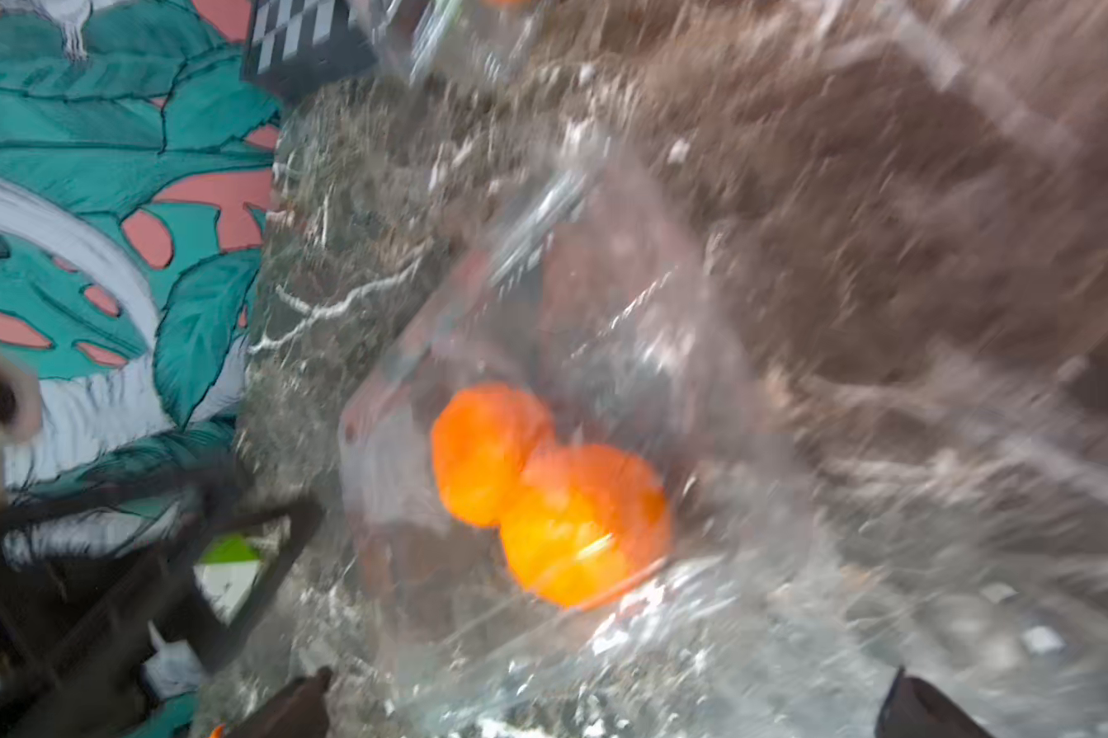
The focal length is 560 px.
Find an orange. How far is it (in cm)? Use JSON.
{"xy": [584, 527], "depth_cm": 17.7}
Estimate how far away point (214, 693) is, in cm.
48.1
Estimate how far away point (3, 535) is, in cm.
14.3
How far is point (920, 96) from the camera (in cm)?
17.2
